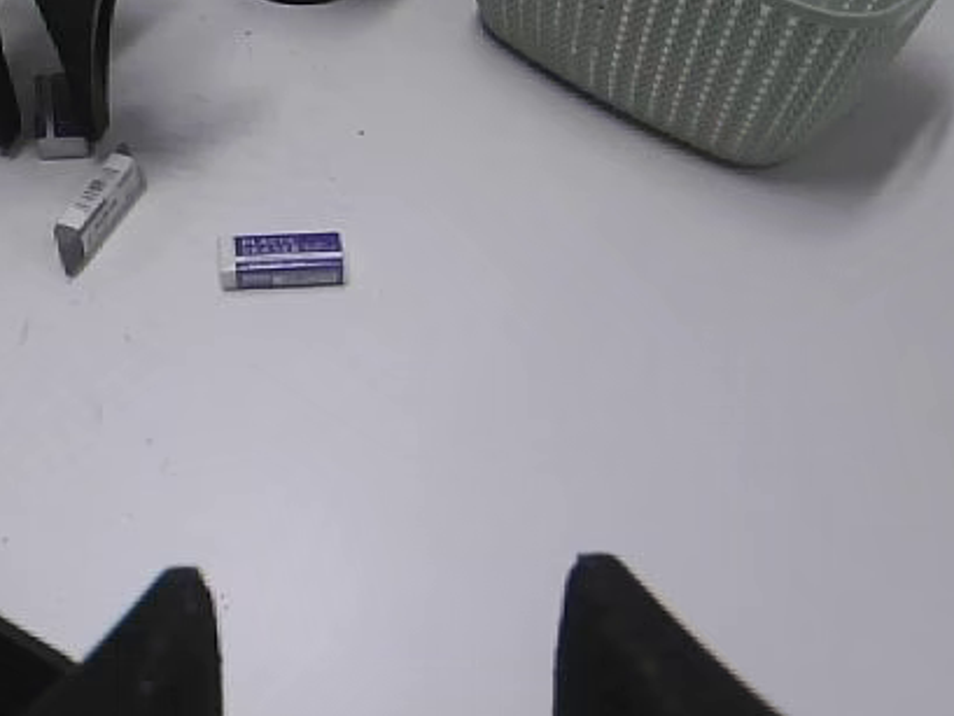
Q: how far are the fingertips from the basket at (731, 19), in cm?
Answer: 39.0
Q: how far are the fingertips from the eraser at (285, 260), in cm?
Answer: 33.1
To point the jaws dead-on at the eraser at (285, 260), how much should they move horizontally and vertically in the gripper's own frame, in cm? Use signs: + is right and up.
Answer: [-3.6, -5.4]
